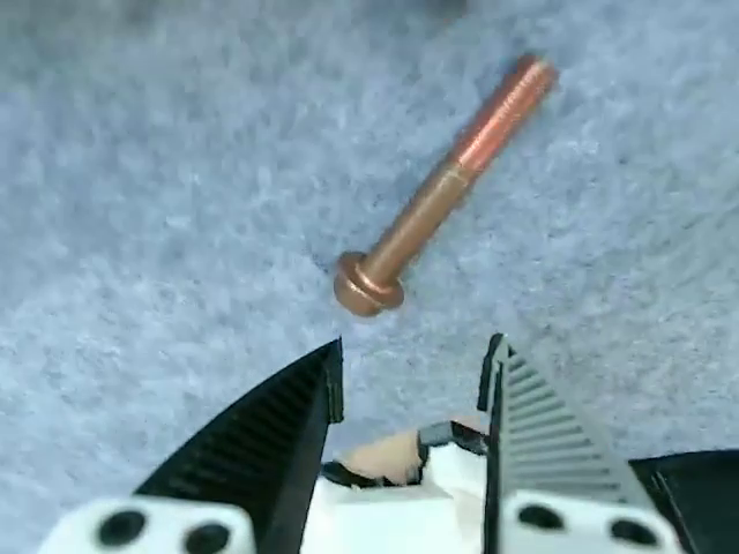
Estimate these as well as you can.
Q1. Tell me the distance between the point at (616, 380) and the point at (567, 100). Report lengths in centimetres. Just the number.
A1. 10.8

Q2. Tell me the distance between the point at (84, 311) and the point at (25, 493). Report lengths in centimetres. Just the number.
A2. 13.1

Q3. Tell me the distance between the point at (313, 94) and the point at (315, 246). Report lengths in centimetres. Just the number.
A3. 4.2

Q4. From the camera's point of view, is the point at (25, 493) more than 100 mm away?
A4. Yes

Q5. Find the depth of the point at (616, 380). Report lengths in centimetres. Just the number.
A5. 18.2

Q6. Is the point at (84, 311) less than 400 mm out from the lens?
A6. Yes

